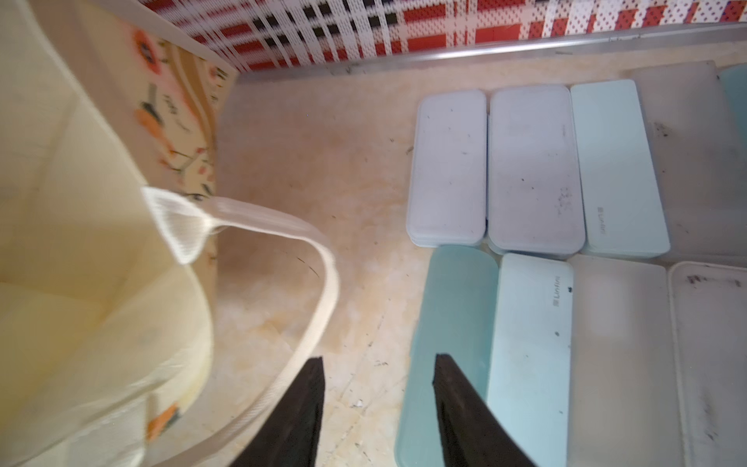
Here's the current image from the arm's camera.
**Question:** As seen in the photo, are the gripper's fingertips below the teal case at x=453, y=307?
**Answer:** Yes.

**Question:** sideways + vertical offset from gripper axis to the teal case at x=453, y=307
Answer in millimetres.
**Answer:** 82mm to the right; 109mm down.

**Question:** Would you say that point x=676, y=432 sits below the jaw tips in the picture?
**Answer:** Yes.

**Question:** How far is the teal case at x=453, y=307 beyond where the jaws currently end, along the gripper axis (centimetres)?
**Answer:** 15.6cm.

